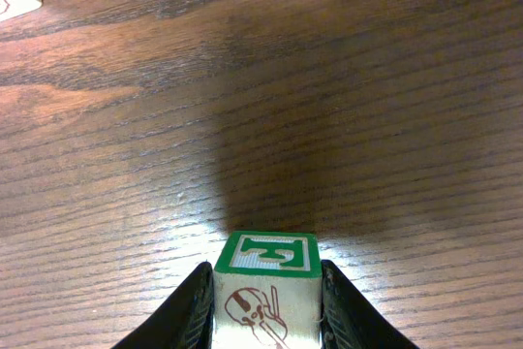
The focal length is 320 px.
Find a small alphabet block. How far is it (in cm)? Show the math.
Location: (268, 266)
Opposite edges: (214, 290), (321, 290)
Size in the image = 321 - 214 = 107 px
Physical size ~ 2.8 cm
Distance from the camera = focal length * physical size / size in the image = 320 * 2.8 / 107 = 8.4 cm
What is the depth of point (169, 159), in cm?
11.1
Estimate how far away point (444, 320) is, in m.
0.112
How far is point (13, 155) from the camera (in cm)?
11.7
